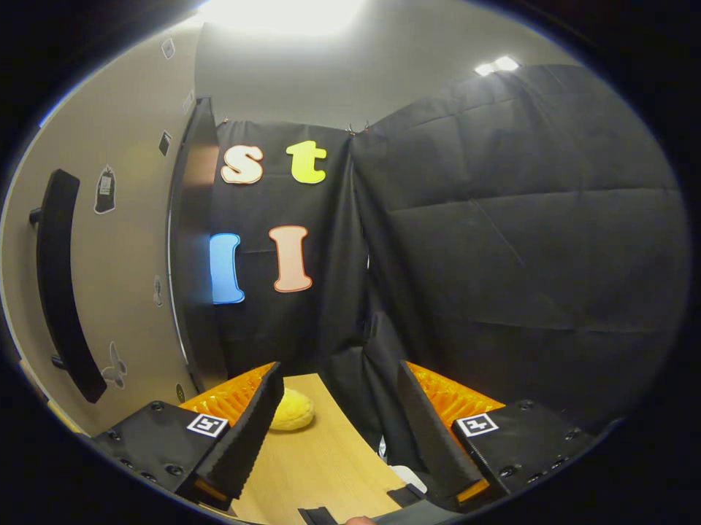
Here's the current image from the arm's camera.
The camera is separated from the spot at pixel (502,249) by 470 millimetres.
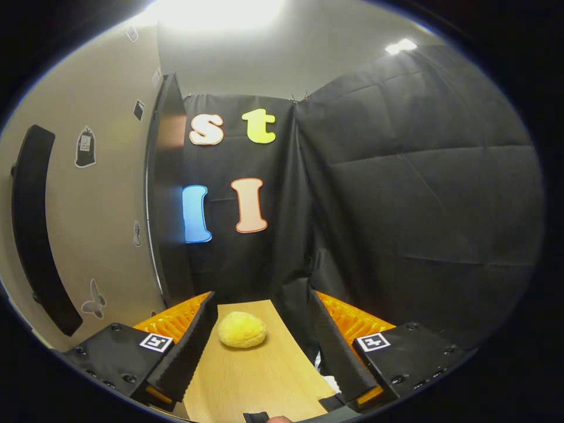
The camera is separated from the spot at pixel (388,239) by 534 millimetres.
